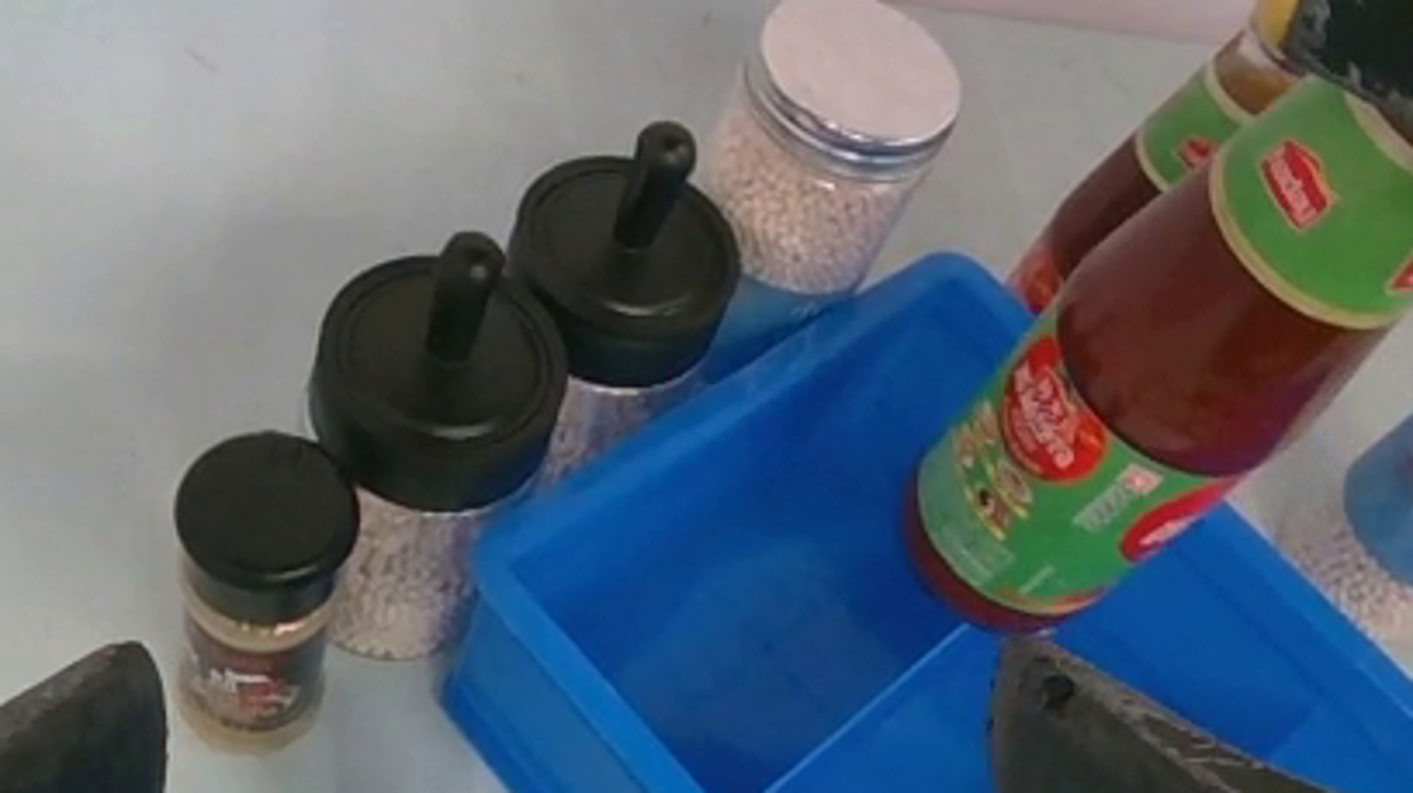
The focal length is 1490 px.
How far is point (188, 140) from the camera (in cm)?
51.9
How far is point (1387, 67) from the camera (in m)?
0.213
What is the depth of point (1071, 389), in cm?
28.5
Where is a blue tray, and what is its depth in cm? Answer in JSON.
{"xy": [718, 687], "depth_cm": 45.2}
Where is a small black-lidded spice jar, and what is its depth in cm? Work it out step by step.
Pixel: (261, 500)
Opposite edges: (185, 592), (334, 592)
Size in pixels = 334 - 185 = 149 px
Real size ~ 3.3 cm
Distance = focal length * real size / size in pixels = 1490 * 3.3 / 149 = 33.0 cm
